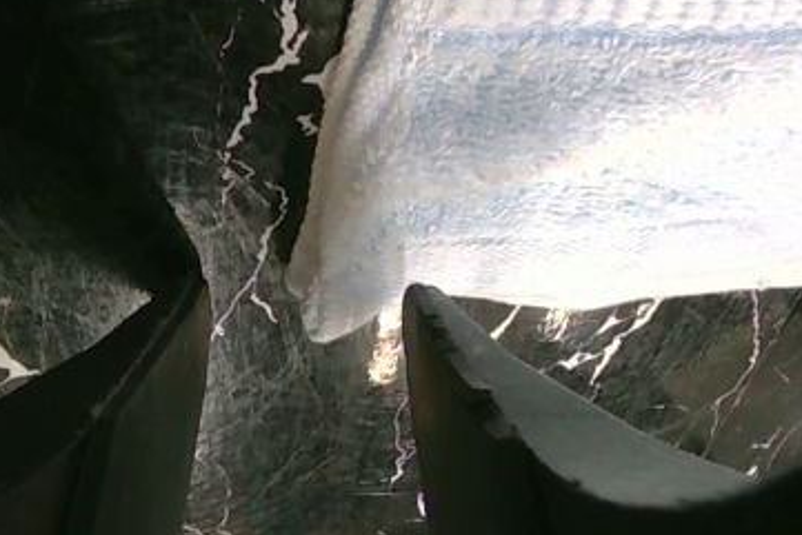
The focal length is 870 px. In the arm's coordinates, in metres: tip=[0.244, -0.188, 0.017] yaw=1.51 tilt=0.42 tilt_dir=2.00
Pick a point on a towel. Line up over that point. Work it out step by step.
Towel: at (680, 38)
Where the gripper would land: (283, 269)
Gap right in the image ≈ 0.070 m
Gap up in the image ≈ 0.037 m
Image right, in the arm's axes = (cos(yaw), sin(yaw)) = (cos(1.51), sin(1.51)) = (0.061, 0.998)
Image up, in the arm's axes = (-sin(yaw), cos(yaw)) = (-0.998, 0.061)
Move = gap right × image right + gap up × image up = 0.070 × (0.061, 0.998) + 0.037 × (-0.998, 0.061) = (-0.033, 0.072) m
New position = tip + move = (0.244, -0.188) + (-0.033, 0.072) = (0.211, -0.116) m
Length of the move = √((-0.033)² + 0.072²) = 0.079 m
Lined up already (within 0.02 m)? 0.079 ≥ 0.02, so no
